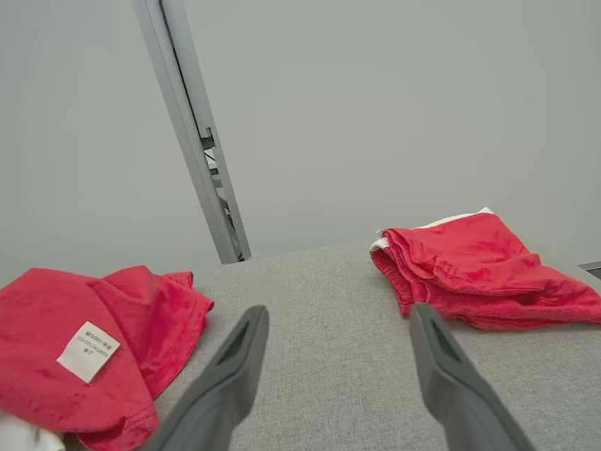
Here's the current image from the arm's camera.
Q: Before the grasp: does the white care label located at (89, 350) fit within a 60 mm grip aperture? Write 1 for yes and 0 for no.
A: 1
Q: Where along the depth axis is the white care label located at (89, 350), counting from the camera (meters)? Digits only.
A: 0.221
